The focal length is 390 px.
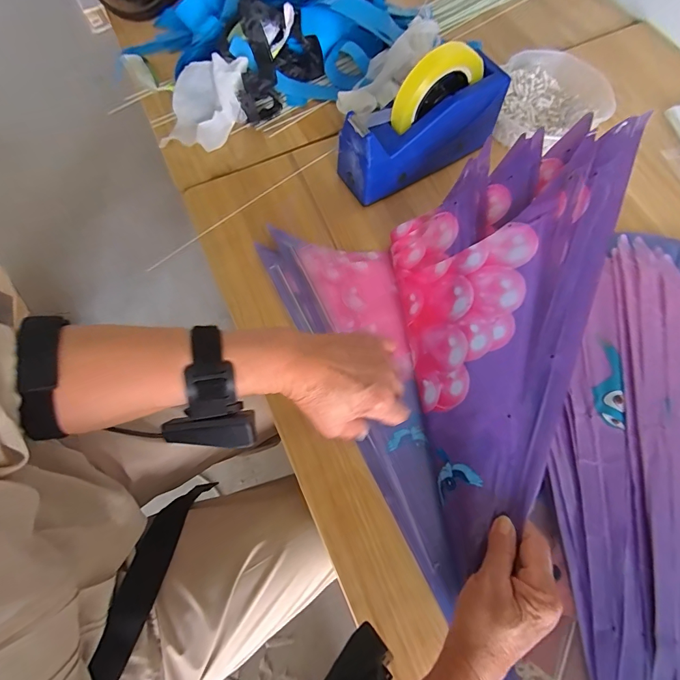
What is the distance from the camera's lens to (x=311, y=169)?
1.748 ft

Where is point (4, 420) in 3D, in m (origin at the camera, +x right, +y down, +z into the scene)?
(-0.190, 0.046, 0.221)

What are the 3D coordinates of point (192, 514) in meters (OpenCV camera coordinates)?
(-0.156, 0.185, 0.412)

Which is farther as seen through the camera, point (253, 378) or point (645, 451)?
point (645, 451)

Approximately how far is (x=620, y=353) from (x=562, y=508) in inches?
6.63

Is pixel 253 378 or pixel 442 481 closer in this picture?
pixel 253 378

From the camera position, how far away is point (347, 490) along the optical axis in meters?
0.381

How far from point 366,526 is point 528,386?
196mm

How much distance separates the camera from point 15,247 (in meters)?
1.209

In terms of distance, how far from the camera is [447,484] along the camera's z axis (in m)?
0.367

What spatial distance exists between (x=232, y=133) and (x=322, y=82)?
6.42 inches

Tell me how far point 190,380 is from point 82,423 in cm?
7.7

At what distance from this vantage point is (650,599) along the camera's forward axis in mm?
313

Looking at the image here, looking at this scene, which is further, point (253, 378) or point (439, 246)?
point (439, 246)

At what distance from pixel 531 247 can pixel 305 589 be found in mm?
392

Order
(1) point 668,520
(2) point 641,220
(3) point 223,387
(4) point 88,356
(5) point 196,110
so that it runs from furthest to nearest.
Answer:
1. (5) point 196,110
2. (2) point 641,220
3. (1) point 668,520
4. (3) point 223,387
5. (4) point 88,356

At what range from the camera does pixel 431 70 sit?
40.2cm

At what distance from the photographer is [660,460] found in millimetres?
352

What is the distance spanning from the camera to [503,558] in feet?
1.010

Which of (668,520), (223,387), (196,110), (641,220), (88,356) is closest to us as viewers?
(88,356)

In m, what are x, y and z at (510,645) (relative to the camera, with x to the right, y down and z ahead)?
(0.121, 0.216, 0.277)

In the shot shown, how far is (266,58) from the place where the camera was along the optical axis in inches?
22.33

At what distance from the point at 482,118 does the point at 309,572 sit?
543 mm
